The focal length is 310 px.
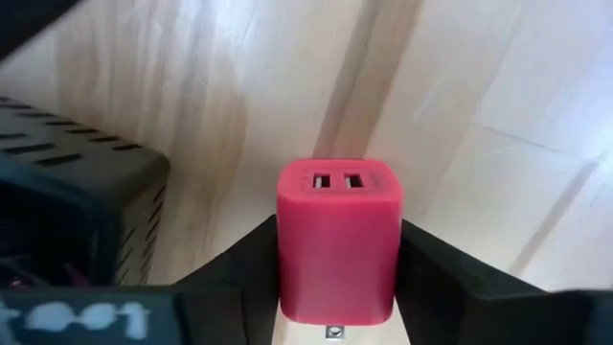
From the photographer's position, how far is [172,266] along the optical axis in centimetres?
12.7

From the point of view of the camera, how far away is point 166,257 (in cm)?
12.5

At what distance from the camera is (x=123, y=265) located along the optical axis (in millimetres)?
69

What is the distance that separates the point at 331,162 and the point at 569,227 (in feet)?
0.292

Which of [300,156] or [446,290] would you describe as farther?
[300,156]

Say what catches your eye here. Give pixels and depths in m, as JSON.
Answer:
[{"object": "black bin", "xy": [66, 211], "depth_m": 0.057}, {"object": "red-pink charger", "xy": [337, 235], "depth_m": 0.080}]

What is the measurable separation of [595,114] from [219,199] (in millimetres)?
126

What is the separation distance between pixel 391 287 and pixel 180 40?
0.317 ft

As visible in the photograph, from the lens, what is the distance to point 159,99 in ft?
0.334

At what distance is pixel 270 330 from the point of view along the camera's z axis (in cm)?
8.5

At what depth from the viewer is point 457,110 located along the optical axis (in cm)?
9.7

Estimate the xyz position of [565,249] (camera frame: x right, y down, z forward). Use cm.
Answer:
(9.4, 2.7, 11.3)

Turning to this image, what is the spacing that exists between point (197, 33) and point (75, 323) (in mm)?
85

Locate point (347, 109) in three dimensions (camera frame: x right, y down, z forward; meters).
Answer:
(0.012, -0.021, 0.099)

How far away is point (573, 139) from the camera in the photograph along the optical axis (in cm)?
9.8

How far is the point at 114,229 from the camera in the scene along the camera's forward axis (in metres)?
0.061

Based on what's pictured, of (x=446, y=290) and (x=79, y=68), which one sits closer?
(x=446, y=290)
